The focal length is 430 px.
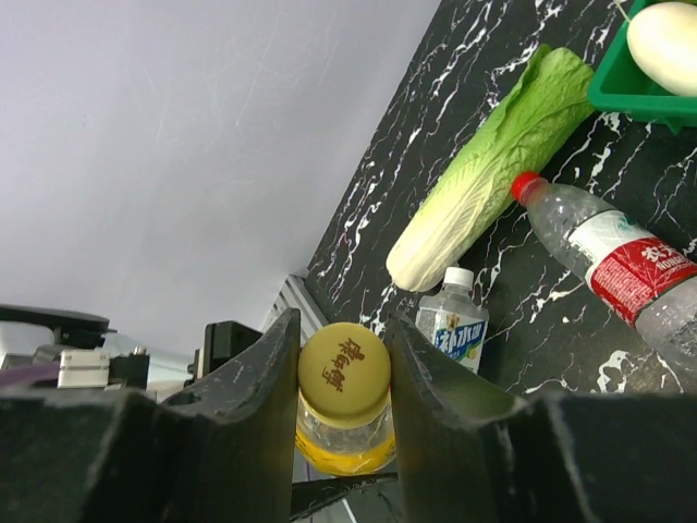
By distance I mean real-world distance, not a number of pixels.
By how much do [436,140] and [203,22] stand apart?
0.379m

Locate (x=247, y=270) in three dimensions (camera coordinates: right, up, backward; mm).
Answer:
(-203, -9, -824)

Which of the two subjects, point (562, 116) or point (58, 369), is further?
point (562, 116)

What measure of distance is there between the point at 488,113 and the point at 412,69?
22.8cm

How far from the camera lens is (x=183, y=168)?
694 millimetres

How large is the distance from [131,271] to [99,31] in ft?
1.218

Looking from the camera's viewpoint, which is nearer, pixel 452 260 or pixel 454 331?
pixel 454 331

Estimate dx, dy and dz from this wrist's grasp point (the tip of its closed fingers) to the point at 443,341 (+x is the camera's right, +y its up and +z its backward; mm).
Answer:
(93, -56, -277)

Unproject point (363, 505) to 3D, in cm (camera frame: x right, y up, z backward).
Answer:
(1.3, -30.3, -53.7)

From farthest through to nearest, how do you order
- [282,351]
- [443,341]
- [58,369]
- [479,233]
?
1. [479,233]
2. [443,341]
3. [58,369]
4. [282,351]

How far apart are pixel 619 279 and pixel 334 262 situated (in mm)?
493

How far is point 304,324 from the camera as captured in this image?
29.64 inches

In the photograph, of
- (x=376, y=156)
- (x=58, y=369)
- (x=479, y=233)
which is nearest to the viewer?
(x=58, y=369)

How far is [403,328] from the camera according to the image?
0.122 meters

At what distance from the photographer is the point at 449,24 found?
660mm

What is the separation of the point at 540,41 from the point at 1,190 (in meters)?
0.756

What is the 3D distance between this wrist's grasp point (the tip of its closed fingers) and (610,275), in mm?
255

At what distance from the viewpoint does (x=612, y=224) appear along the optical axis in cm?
32.9

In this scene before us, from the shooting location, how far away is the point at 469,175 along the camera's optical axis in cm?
43.9

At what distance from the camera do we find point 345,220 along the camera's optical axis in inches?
29.71

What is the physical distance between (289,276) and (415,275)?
0.420m

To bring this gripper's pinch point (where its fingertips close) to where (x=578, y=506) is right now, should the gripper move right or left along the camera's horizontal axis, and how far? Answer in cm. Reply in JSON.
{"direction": "right", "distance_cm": 2.0}

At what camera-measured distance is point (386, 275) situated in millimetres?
625

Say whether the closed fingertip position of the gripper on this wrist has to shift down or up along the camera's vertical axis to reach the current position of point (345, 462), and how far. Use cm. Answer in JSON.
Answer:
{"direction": "down", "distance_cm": 5.5}

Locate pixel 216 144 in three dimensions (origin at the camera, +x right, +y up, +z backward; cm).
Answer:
(-22.4, 20.0, -69.7)

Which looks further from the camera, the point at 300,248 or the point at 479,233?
the point at 300,248

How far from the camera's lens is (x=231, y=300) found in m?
0.840
